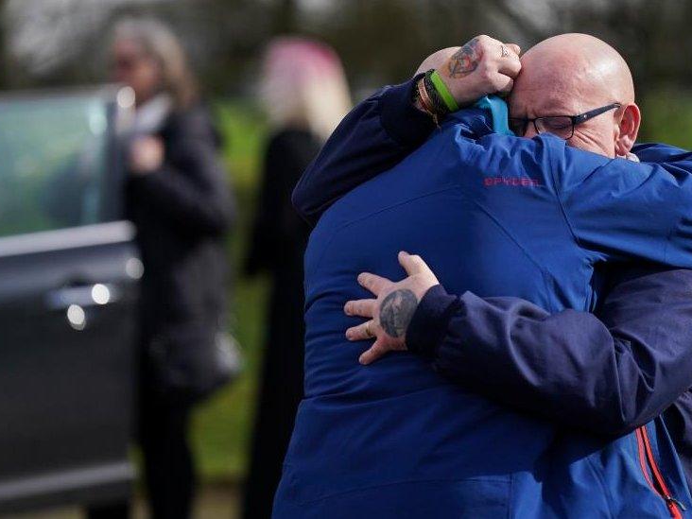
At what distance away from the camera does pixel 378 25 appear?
26.1 meters

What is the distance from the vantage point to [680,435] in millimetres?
4267

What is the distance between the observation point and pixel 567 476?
3940 mm

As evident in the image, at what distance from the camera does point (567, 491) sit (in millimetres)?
3920

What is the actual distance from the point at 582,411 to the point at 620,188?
35 centimetres

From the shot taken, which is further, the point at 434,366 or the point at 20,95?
the point at 20,95

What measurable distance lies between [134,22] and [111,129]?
1525mm

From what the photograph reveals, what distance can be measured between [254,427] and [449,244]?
5.67m

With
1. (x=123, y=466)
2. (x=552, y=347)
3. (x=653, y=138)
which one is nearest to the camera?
(x=552, y=347)

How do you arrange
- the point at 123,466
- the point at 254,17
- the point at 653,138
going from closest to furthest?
1. the point at 123,466
2. the point at 653,138
3. the point at 254,17

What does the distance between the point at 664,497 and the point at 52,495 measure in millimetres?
4952

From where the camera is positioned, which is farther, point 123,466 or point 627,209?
point 123,466

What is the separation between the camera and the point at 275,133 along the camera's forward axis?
30.9 ft

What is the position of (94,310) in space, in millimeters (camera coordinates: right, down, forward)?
(-826, 167, 8770)

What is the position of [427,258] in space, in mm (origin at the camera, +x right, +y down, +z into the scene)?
(125, -1, 4093)

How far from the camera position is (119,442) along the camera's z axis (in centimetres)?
889

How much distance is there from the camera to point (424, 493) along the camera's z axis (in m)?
3.93

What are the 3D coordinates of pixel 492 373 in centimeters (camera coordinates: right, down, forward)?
(21, 17, 388)

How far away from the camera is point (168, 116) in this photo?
10.1 metres

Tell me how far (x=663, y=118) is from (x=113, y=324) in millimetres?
14393

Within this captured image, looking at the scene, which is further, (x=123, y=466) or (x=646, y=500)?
(x=123, y=466)

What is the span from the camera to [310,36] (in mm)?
29042

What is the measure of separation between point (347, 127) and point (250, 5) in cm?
2536
